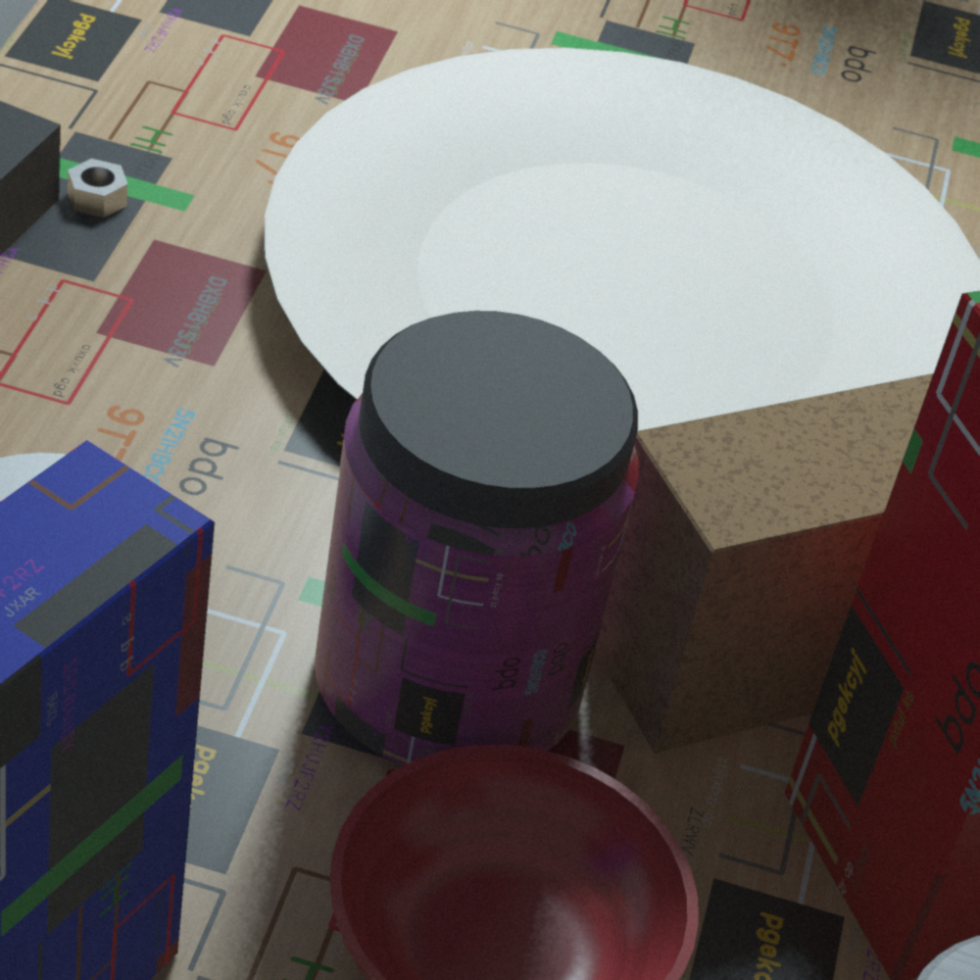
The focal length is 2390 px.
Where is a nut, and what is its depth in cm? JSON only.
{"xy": [97, 187], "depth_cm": 85.7}
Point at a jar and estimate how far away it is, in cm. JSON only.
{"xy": [474, 535], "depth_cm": 62.8}
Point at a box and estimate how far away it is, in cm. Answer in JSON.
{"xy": [749, 558], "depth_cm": 66.4}
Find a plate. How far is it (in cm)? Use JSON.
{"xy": [617, 228], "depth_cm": 89.3}
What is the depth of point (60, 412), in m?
0.785
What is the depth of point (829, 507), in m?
0.675
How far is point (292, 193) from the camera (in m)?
0.859
